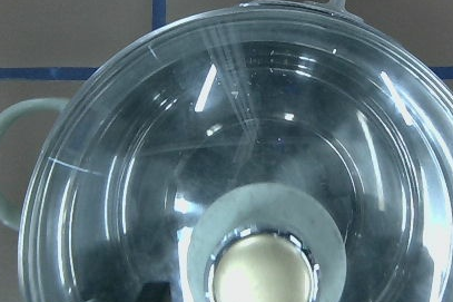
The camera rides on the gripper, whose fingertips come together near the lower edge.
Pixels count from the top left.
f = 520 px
Are the gripper and the lid aligned to within 2 inches? Return JSON.
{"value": true}

distance from camera to the lid (inches)? Return JSON.
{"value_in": 14}

